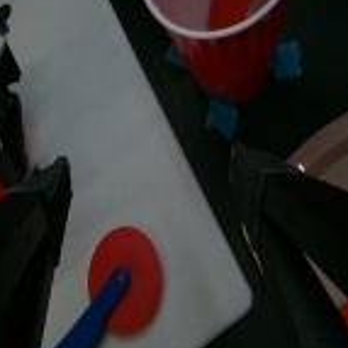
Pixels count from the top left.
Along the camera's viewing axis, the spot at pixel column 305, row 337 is 11.2 cm out.
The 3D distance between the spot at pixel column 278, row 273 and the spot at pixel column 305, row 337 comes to 1.5 cm.
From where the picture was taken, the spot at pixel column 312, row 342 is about 11.1 cm away.
